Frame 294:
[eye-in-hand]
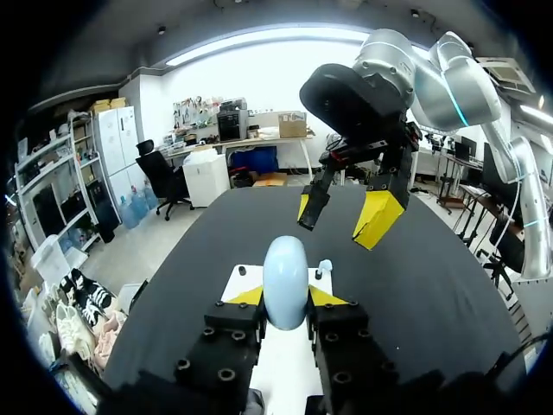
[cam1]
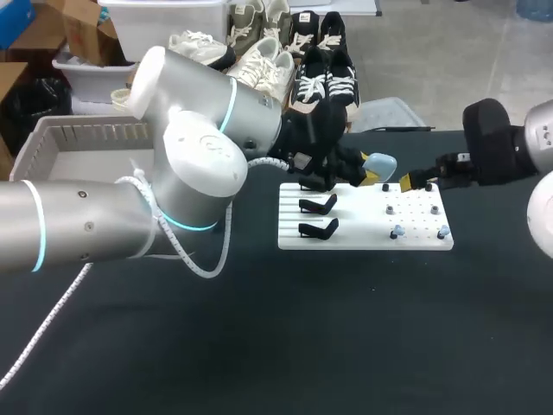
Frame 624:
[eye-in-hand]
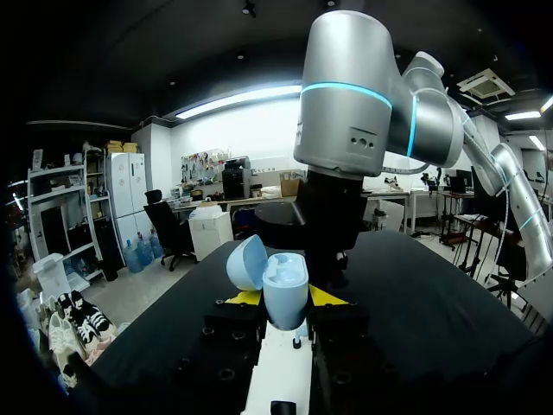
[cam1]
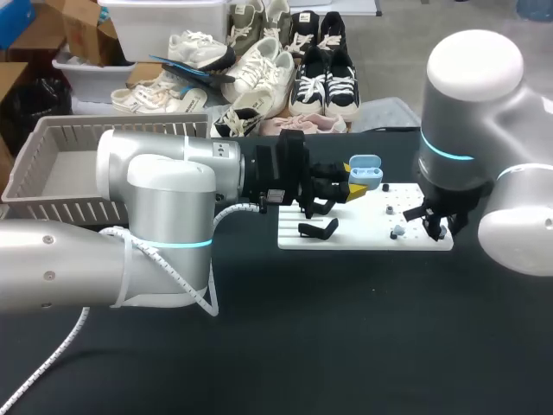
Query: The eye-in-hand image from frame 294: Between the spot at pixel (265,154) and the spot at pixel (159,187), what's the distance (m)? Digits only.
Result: 1.59
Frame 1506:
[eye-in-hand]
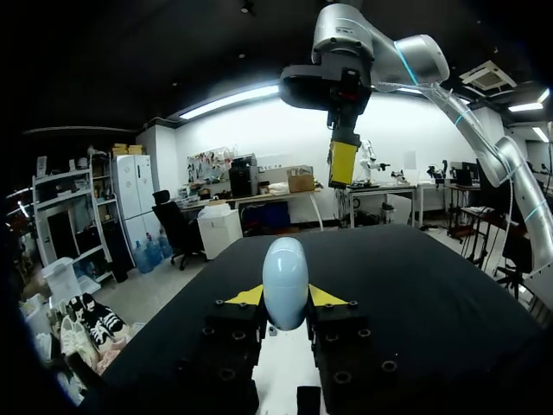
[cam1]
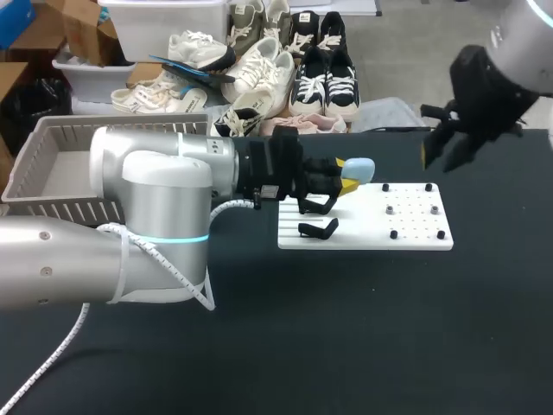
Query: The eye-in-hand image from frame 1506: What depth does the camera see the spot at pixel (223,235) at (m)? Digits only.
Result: 2.15
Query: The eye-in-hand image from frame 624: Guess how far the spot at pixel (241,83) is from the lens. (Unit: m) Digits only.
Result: 2.39
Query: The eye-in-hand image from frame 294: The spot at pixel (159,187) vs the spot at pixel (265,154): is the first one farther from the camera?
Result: No
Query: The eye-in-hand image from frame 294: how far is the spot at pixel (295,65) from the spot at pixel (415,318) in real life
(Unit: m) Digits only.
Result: 3.26
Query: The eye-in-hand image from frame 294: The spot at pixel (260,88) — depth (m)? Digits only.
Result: 2.39
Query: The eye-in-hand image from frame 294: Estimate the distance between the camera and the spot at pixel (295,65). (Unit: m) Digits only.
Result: 2.17
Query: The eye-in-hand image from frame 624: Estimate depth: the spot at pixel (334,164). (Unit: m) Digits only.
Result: 0.15
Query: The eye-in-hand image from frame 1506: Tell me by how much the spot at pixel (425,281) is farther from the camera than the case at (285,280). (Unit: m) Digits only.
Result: 0.19
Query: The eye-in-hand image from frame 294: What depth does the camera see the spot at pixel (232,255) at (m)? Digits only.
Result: 0.33
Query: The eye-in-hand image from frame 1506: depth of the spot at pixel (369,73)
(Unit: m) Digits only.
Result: 0.15
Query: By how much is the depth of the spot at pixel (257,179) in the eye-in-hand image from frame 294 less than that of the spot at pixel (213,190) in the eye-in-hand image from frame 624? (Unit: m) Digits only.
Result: 0.60
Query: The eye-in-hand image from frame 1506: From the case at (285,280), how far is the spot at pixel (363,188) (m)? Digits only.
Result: 2.21
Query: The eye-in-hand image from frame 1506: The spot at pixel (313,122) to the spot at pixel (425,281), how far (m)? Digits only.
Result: 3.12
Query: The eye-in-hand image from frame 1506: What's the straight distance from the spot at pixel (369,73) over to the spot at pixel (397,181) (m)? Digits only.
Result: 2.47
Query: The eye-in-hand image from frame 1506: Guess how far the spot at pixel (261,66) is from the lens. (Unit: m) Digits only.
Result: 2.26
